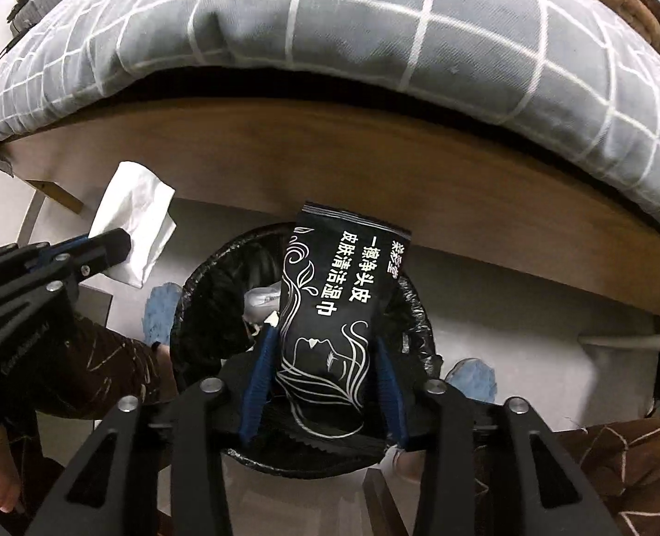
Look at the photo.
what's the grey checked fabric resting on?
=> It's on top of the wooden frame.
the crumpled white tissue at column 133, row 224 further than 0.3 m from cam
Return a boolean.
=> False
how much further back is the black wet-wipe packet at column 342, row 284 compared to the spot at pixel column 337, row 441
Answer in a sentence.
=> The black wet-wipe packet at column 342, row 284 sits deeper in the scene than the spot at pixel column 337, row 441, by 0.030 m.
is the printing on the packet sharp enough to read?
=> yes, the white text is clear
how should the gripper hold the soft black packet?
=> Squeeze it gently from both sides, since it's a flexible pouch that can bend or slip.
